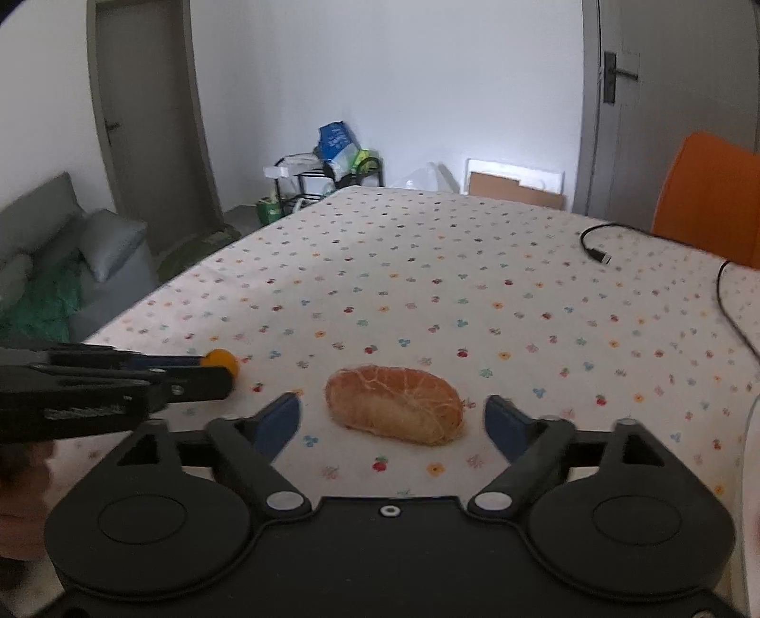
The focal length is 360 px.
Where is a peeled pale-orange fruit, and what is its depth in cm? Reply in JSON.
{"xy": [394, 403], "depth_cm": 15.9}
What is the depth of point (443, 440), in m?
0.16
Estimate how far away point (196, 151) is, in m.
2.09
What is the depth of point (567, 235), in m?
0.34
